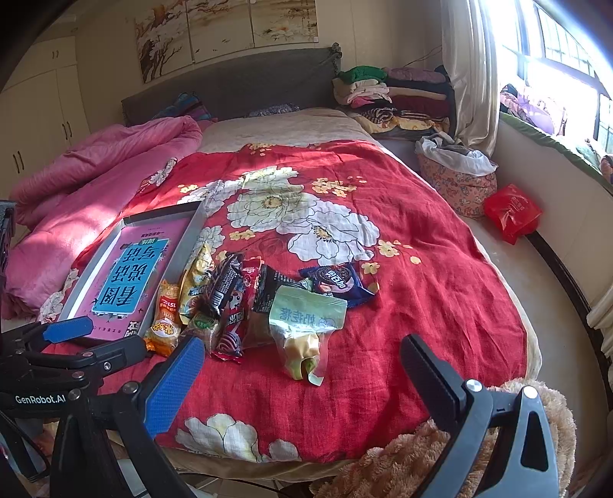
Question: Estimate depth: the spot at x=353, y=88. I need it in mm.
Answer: roughly 1290 mm

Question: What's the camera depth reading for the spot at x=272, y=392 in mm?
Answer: roughly 191 mm

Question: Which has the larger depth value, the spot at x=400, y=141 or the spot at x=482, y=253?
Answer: the spot at x=400, y=141

